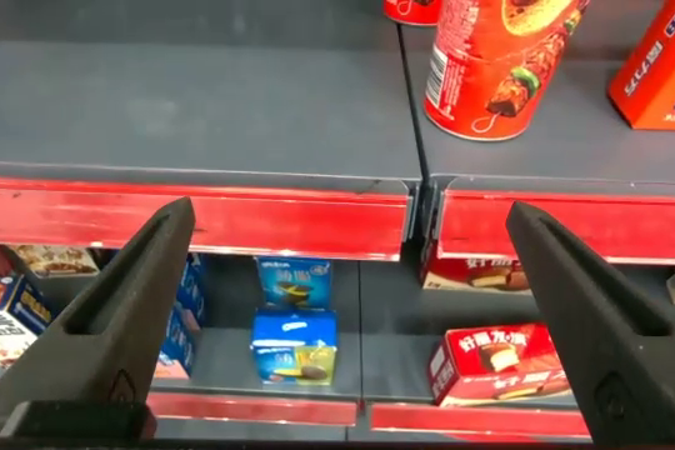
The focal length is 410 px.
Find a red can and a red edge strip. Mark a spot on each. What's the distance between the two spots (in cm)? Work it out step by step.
Red can: pixel (503, 36), depth ~ 19.7 cm
Red edge strip: pixel (205, 406), depth ~ 55.2 cm
Offset across the image ~ 42.0 cm
Depth offset = 55.2 - 19.7 = 35.5 cm
Distance = sqrt(offset across the image**2 + depth offset**2) = sqrt(42.0**2 + 35.5**2) = 55.0 cm
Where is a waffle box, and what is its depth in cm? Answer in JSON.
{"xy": [494, 363], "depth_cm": 46.2}
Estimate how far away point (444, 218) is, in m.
0.223
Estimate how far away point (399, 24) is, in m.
0.340
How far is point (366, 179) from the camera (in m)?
0.222
